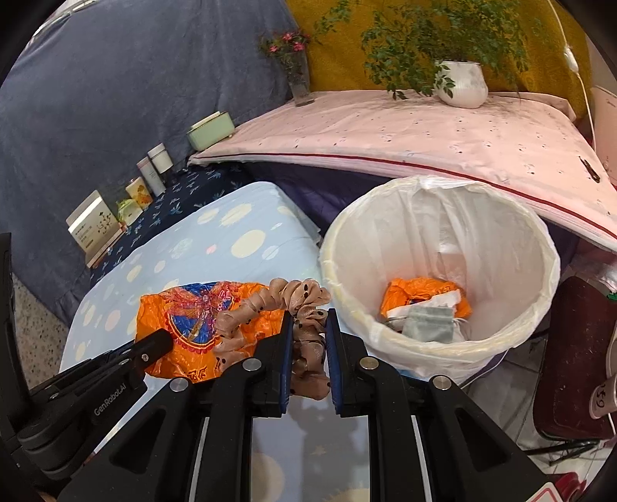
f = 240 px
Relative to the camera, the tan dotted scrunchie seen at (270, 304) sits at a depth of 0.129 m.
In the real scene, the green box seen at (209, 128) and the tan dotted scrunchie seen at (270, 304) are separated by 0.955 m, point to point.
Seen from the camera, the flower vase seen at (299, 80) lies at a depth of 0.905 m.
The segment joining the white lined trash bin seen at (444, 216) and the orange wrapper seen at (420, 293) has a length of 0.137 m.
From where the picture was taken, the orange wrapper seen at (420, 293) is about 0.368 m away.
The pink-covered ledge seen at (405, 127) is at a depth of 0.406 m.
